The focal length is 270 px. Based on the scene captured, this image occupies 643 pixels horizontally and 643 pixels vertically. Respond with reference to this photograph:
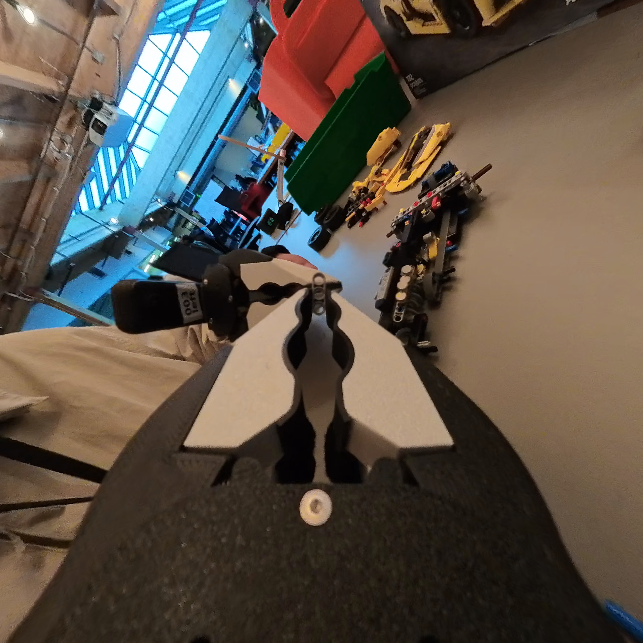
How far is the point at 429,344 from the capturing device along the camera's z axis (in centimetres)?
19.2

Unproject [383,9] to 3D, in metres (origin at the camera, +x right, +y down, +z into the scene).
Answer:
(0.094, -0.472, 0.409)

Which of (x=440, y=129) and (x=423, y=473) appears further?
(x=440, y=129)

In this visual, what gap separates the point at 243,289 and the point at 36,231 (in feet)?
20.03

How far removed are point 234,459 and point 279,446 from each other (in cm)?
1.2

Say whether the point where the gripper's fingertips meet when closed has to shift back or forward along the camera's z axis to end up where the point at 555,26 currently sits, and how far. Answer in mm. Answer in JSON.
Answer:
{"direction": "forward", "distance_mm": 129}

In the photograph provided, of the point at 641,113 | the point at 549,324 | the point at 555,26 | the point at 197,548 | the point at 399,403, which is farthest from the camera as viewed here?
the point at 555,26

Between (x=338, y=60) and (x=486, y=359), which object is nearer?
(x=486, y=359)

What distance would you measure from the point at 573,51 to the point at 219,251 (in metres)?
3.99

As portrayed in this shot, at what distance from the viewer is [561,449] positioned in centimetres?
12.4

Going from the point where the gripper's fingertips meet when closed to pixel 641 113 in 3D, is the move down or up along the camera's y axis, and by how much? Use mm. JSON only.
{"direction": "up", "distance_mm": 120}

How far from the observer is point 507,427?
5.67 inches

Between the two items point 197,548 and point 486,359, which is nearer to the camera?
point 197,548

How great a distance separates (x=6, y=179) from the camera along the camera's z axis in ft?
11.13

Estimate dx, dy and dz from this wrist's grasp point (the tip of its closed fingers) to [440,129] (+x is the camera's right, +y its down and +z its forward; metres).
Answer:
(0.154, -0.232, 0.195)

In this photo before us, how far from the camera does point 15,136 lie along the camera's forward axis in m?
3.42

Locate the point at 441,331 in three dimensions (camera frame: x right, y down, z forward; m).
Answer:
(0.093, 0.008, 0.208)

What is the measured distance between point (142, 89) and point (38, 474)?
22.982 feet

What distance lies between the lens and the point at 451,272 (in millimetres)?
222

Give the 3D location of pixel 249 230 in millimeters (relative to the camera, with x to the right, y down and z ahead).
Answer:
(-427, -542, 1602)

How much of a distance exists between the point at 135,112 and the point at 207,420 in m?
7.06

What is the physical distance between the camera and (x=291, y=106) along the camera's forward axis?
78.5 centimetres

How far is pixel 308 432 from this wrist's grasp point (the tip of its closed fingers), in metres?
0.17

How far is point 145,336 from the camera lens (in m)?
0.46

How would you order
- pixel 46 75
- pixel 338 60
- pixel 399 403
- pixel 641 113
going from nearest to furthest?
pixel 399 403 < pixel 641 113 < pixel 338 60 < pixel 46 75

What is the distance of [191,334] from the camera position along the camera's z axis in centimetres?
47.6

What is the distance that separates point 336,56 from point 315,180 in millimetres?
333
